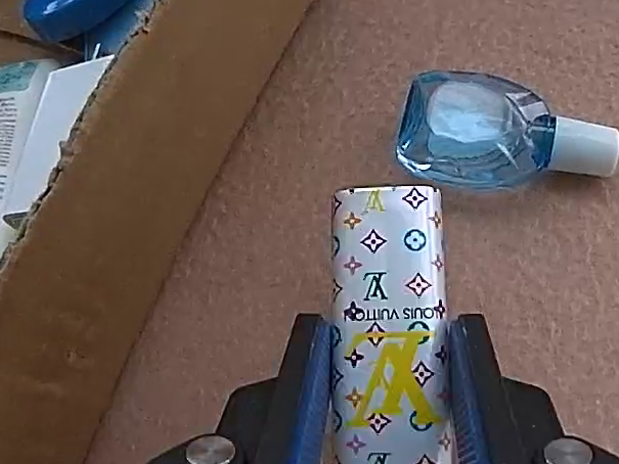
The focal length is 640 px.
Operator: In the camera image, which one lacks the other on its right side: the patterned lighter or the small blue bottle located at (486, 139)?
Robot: The small blue bottle.
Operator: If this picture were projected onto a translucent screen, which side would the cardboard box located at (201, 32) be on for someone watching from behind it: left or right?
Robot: Right.
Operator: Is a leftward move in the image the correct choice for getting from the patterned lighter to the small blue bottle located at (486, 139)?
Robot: No.
